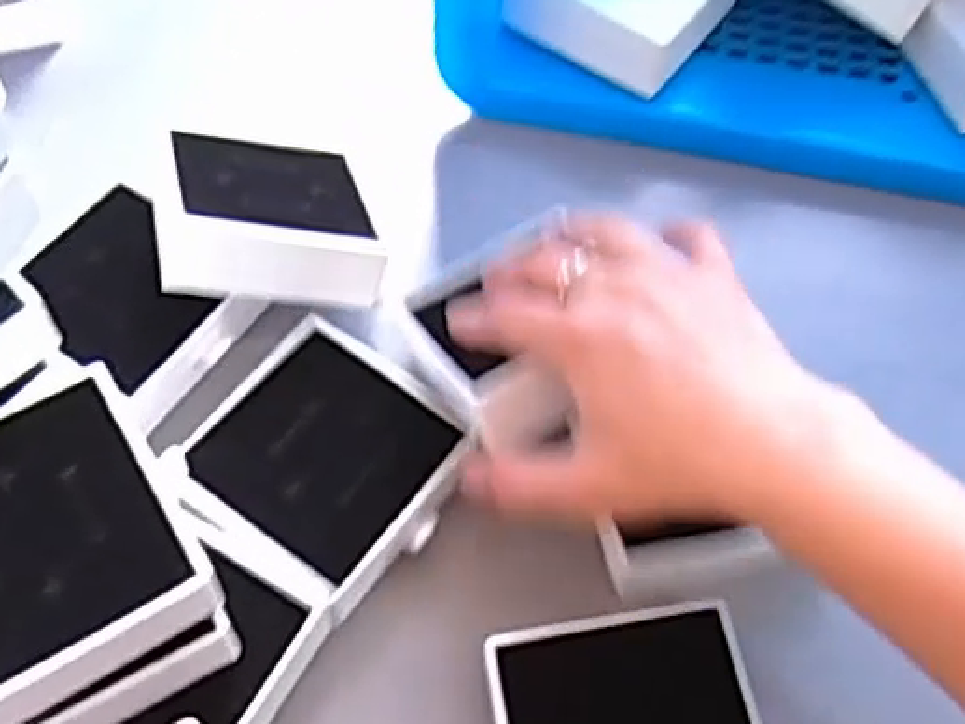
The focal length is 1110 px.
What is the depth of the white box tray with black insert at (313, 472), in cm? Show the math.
Endpoints: (215, 524), (384, 359)
Real size ≈ 9.4 cm
Size in pixels = √((384 − 215)² + (524 − 359)²) = 236 px
Distance from the camera = focal length × real size ÷ size in pixels = 1110 × 9.4 ÷ 236 = 44.2 cm
